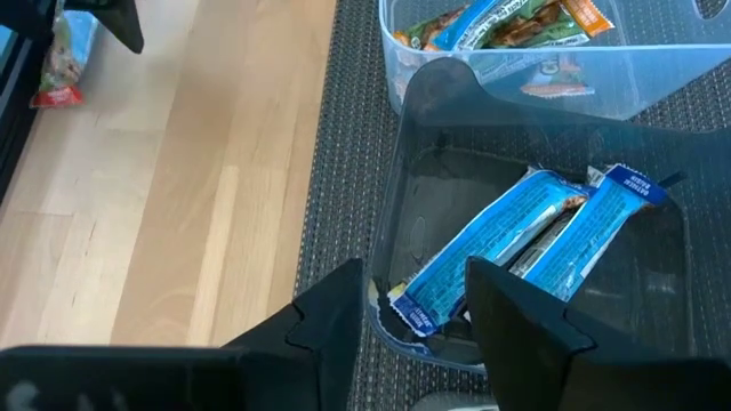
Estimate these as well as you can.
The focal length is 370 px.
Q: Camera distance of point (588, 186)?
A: around 0.219 m
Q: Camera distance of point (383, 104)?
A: around 0.264 m
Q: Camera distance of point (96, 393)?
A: around 0.037 m
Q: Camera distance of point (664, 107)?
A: around 0.258 m
